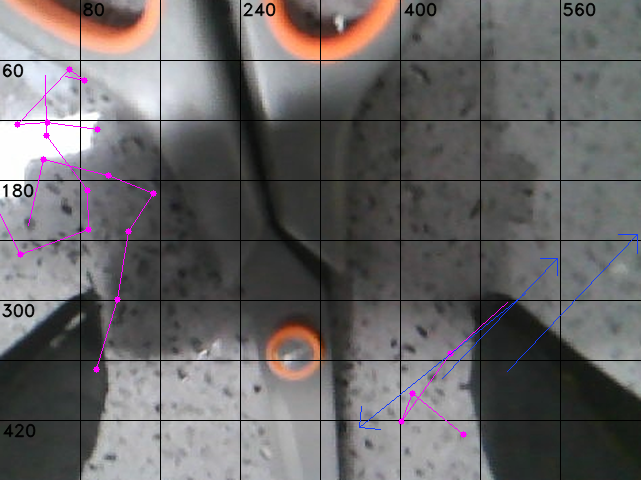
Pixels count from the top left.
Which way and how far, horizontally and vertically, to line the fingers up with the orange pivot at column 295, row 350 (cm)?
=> 0.1 to the left, 0.5 down
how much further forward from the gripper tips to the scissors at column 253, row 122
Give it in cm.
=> 1.2
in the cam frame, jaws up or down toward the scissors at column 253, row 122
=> up
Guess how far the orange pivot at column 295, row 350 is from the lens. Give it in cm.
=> 12.3
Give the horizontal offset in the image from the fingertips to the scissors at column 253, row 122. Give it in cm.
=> 0.8 to the left
